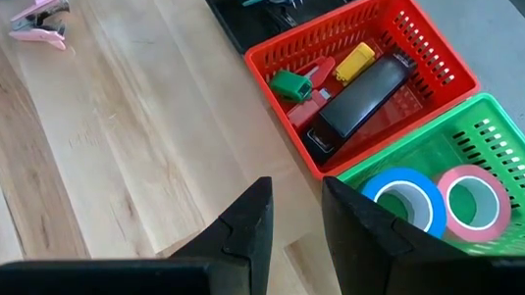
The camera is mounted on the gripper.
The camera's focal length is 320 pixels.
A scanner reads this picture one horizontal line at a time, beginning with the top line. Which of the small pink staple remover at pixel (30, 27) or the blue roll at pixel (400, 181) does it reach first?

The small pink staple remover.

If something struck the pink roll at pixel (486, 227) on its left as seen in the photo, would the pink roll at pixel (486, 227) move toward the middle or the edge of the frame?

The edge.

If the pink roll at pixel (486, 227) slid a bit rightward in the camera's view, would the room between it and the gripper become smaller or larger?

Larger.

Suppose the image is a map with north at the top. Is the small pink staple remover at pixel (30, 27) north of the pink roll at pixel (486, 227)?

Yes.

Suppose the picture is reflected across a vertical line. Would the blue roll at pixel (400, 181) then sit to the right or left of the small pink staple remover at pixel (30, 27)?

Left.

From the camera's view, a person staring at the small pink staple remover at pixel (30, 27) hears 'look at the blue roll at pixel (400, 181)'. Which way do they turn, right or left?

Right.

